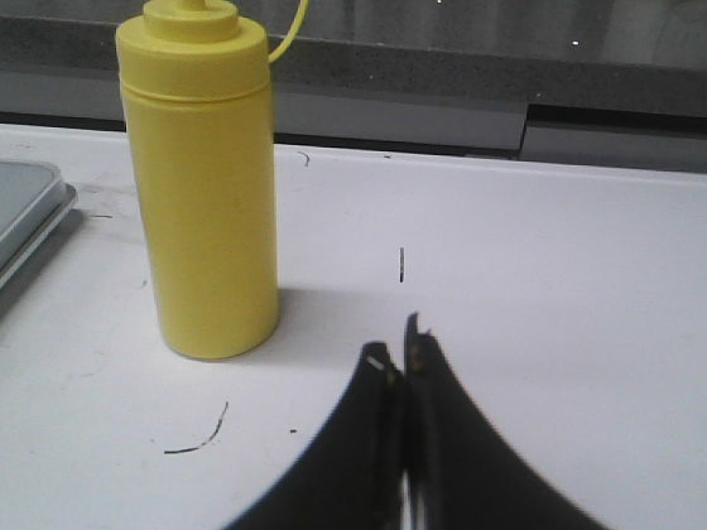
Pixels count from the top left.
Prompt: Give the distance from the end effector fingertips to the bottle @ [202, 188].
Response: 178 mm away.

